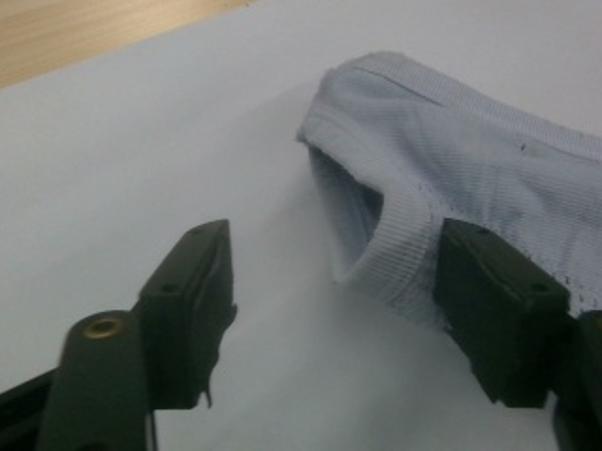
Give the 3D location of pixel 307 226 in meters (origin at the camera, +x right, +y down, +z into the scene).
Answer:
(0.003, 0.000, 0.180)

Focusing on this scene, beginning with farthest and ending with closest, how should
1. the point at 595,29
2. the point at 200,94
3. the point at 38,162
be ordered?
the point at 595,29
the point at 200,94
the point at 38,162

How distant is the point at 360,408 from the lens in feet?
0.489

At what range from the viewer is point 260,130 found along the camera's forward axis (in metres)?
0.202

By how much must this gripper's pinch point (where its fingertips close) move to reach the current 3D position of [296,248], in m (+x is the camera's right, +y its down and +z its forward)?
(-0.010, 0.003, 0.061)

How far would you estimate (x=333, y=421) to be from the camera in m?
0.146

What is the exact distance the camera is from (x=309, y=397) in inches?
5.86

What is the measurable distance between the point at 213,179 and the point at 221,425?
0.102m

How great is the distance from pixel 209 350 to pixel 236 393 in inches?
3.08

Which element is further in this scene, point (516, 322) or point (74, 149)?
point (74, 149)

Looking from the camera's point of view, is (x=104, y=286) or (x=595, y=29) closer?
(x=104, y=286)

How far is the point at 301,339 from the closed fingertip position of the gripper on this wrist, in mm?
58

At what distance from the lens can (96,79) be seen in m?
0.204

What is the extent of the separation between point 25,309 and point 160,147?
0.087 metres

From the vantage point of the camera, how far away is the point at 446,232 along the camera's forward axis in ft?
0.314

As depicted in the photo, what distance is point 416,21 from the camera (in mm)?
253

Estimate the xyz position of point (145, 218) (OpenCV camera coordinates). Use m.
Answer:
(-0.066, -0.003, 0.173)

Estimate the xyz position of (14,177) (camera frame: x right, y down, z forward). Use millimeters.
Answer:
(-125, -21, 175)

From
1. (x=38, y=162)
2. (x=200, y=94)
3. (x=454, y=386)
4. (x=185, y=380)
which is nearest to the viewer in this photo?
(x=185, y=380)

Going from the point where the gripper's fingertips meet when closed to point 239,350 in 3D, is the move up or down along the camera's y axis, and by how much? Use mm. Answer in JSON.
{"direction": "down", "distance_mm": 40}

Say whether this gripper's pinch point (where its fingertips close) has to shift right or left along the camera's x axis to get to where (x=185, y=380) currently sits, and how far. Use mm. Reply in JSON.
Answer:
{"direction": "left", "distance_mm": 28}

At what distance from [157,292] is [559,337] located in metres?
0.070

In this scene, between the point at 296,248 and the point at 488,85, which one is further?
the point at 488,85

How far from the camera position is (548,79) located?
242 mm

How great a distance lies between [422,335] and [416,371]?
0.57 inches

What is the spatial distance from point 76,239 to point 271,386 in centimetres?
9.9

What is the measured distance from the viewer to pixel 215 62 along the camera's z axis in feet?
0.717
